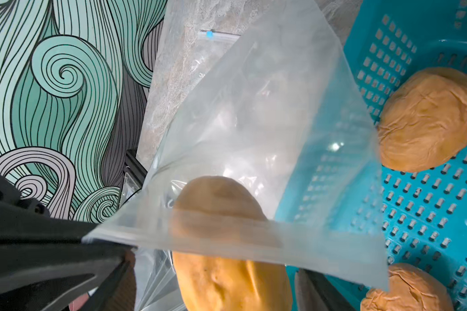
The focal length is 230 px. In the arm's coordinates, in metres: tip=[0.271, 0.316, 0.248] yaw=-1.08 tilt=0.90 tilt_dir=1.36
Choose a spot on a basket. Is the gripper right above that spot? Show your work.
Basket: at (445, 12)
Going straight down, the gripper lands at: (218, 276)
Error right in the image ≈ 0.078 m
Error up in the image ≈ 0.173 m
Image right, in the arm's axes = (cos(yaw), sin(yaw)) = (cos(-1.08), sin(-1.08)) = (0.471, -0.882)
Image up, in the arm's axes = (-sin(yaw), cos(yaw)) = (0.882, 0.471)
Move = error right × image right + error up × image up = 0.078 × (0.471, -0.882) + 0.173 × (0.882, 0.471) = (0.189, 0.013) m
New position = tip + move = (0.271, 0.316) + (0.189, 0.013) = (0.460, 0.329) m
Distance to move = √(0.189² + 0.013²) = 0.189 m
Lined up (within 0.02 m)? 0.189 ≥ 0.02, so no
